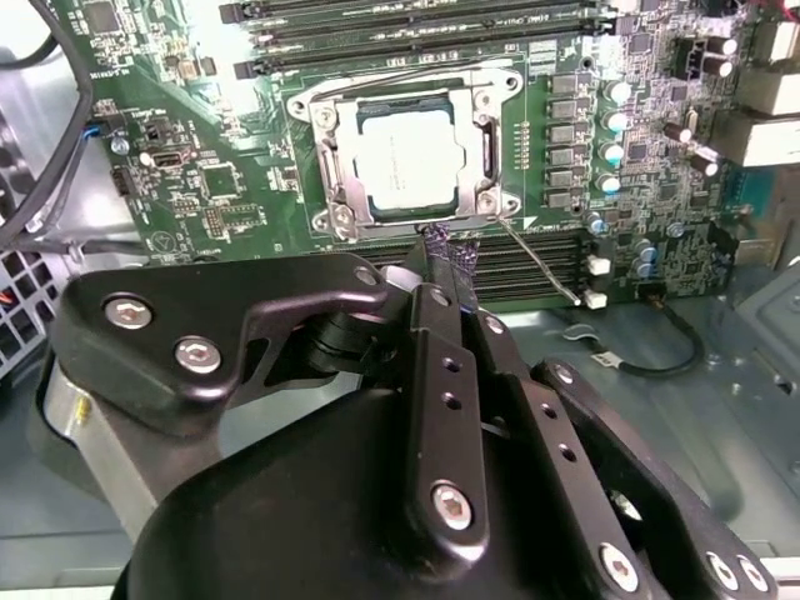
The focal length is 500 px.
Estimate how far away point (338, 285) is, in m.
0.104
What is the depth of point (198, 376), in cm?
6.9
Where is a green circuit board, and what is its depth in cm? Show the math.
Location: (223, 178)
Edges: (108, 150), (686, 150)
Apparent span = 686 - 108 = 578 px
Physical span ≈ 26.8 cm
Distance = focal length * physical span / apparent span = 500 * 26.8 / 578 = 23.2 cm
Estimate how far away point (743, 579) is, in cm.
7.6
